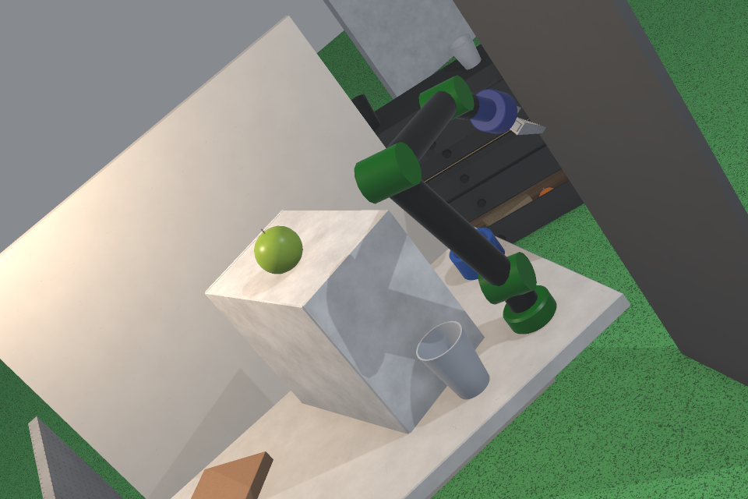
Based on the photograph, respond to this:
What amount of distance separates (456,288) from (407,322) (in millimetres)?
297

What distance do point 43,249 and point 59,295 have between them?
0.329ft

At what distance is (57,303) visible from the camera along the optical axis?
211.4 cm

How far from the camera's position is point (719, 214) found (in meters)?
1.742

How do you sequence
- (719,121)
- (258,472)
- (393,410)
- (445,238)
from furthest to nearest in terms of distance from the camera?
(719,121)
(258,472)
(393,410)
(445,238)

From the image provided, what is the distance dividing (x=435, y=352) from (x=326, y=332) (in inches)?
7.87

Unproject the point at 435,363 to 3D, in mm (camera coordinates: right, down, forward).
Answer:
(95, 178, 1639)

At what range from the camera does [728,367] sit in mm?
2230

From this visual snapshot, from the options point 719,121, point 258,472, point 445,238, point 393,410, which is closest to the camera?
point 445,238

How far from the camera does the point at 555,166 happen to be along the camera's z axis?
318.8cm

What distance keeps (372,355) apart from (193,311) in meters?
0.677

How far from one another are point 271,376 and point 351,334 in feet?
2.382

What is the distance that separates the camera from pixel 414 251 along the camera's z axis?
1.706 meters

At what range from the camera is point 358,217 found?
5.651 feet

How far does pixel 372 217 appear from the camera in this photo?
169.2 cm

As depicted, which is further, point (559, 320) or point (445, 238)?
point (559, 320)

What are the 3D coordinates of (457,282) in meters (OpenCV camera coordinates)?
(0.158, 0.063, 1.990)

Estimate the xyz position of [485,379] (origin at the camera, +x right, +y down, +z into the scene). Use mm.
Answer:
(179, 207, 1683)

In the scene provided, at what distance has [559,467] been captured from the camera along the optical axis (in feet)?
7.776

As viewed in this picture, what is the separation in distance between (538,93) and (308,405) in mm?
730

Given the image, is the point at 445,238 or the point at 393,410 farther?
the point at 393,410

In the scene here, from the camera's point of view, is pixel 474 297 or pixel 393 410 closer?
pixel 393 410

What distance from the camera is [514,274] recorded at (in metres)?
1.675
